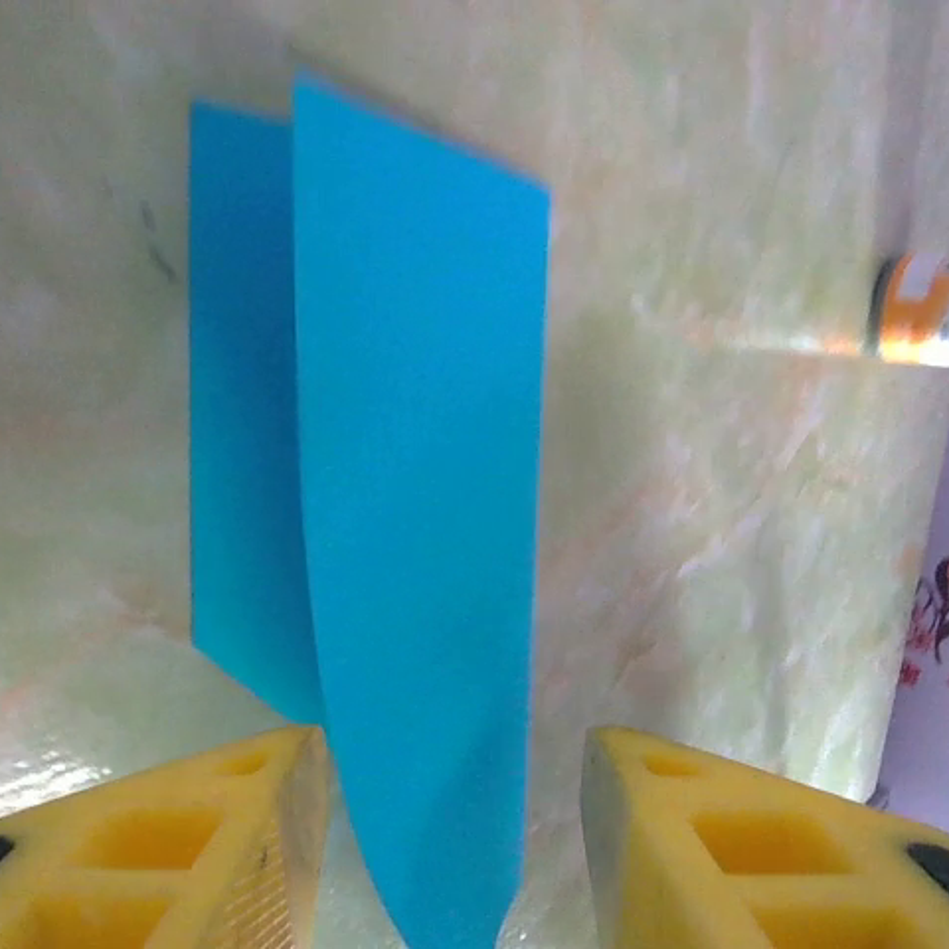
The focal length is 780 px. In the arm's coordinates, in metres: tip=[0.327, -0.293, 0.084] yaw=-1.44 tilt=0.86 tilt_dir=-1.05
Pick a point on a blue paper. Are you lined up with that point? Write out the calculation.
Blue paper: at (232, 602)
Spot straight below the gripper: (191, 585)
Error right in the picture ≈ 0.004 m
Error up in the picture ≈ -0.003 m
Picture right, in the arm's axes = (cos(yaw), sin(yaw)) = (cos(-1.44), sin(-1.44)) = (0.130, -0.991)
Picture up, in the arm's axes = (-sin(yaw), cos(yaw)) = (0.991, 0.130)
Move = error right * picture right + error up * picture up = 0.004 * (0.130, -0.991) + (-0.003) * (0.991, 0.130) = (-0.002, -0.004) m
New position = tip + move = (0.327, -0.293) + (-0.002, -0.004) = (0.325, -0.297) m
Length of the move = sqrt((-0.002)^2 + (-0.004)^2) = 0.004 m
Lined up (within 0.02 m)? 0.004 < 0.02, so yes
